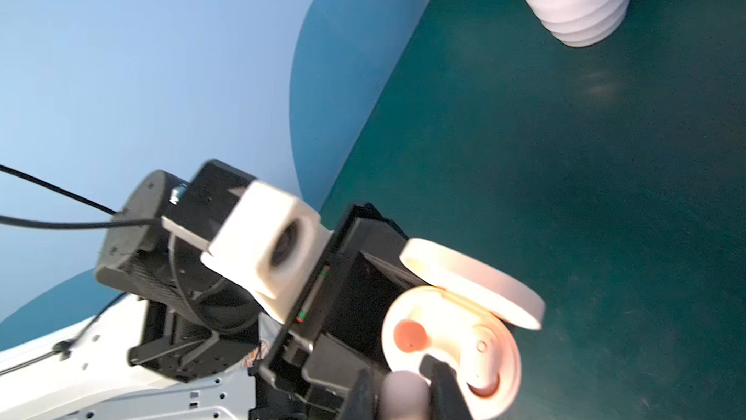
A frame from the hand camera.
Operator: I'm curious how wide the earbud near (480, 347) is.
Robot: 1.5 centimetres.
